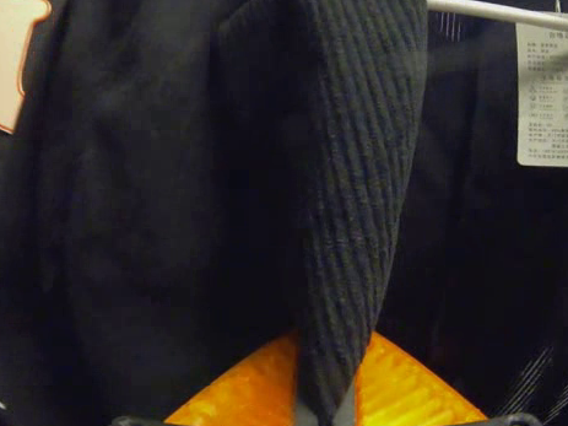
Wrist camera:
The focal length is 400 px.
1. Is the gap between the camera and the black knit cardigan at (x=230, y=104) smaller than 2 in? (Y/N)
N.
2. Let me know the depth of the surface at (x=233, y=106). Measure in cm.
12.1
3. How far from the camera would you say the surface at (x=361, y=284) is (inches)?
3.6
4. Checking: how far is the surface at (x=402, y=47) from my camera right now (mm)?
83
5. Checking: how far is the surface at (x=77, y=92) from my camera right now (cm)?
12.7
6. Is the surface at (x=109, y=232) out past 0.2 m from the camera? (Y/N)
N.
